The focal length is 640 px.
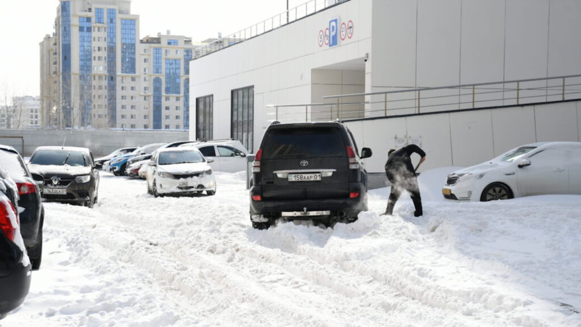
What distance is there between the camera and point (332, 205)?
10289 mm

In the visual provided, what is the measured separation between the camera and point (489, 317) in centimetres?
553

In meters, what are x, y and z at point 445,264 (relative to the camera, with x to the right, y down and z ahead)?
(1.92, 1.25, 7.97)

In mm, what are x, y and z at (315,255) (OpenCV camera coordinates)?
(337, 1223, 8594)

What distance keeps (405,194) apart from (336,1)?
54.0 ft

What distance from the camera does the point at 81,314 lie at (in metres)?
5.70

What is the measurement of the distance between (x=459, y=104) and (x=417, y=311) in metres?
21.9

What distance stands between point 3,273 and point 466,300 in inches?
163

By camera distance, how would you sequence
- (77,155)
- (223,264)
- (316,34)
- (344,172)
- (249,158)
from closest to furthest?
(223,264), (344,172), (77,155), (249,158), (316,34)

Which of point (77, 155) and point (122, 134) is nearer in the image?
point (77, 155)

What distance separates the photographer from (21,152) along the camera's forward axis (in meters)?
59.9

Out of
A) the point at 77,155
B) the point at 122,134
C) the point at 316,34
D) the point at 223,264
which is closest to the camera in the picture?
the point at 223,264

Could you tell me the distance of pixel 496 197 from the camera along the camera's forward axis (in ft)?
47.2

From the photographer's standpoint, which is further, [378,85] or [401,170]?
[378,85]

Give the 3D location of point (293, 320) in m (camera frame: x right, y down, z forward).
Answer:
(0.02, 1.35, 5.55)

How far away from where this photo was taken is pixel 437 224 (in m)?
10.7

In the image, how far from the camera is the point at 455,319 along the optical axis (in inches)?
215

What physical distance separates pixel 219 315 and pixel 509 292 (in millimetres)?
2838

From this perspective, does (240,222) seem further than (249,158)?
No

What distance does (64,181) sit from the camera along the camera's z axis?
15734 mm

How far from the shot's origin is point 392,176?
38.8 ft

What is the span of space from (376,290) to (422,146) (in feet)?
53.9

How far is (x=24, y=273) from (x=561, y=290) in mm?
5121
